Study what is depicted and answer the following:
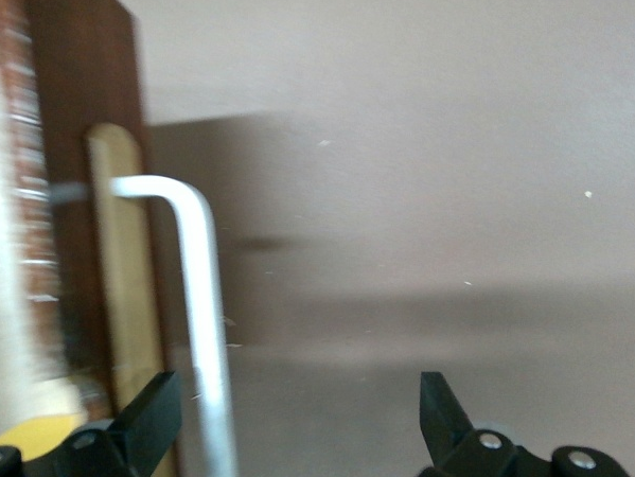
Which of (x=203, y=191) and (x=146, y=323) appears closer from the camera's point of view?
(x=146, y=323)

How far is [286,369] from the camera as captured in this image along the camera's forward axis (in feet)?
1.015

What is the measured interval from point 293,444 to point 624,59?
360mm

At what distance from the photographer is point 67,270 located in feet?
0.441

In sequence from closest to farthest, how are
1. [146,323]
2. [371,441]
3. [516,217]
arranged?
1. [146,323]
2. [516,217]
3. [371,441]

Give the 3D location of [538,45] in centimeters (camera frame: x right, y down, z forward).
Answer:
(15.1, -13.2, 27.8)

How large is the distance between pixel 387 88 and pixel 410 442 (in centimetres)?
26.0

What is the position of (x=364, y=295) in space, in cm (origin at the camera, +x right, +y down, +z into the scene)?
(3.4, 4.1, 30.1)

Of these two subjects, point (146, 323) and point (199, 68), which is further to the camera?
point (199, 68)

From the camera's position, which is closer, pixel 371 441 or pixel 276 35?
pixel 276 35

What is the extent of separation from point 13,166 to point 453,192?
25.3cm

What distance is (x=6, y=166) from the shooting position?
0.120 m

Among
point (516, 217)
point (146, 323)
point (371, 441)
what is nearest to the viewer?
point (146, 323)

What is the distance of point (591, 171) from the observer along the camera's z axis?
0.928 feet

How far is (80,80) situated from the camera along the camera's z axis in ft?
0.487

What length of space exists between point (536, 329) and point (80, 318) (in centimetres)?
28.7

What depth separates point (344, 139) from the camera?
29.3 centimetres

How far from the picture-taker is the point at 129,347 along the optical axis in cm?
15.9

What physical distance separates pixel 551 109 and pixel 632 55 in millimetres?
61

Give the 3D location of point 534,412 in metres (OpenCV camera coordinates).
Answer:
(0.159, 0.127, 0.299)

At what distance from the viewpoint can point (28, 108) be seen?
125mm

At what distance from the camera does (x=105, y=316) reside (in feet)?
0.486

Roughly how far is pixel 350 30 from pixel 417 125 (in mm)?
82
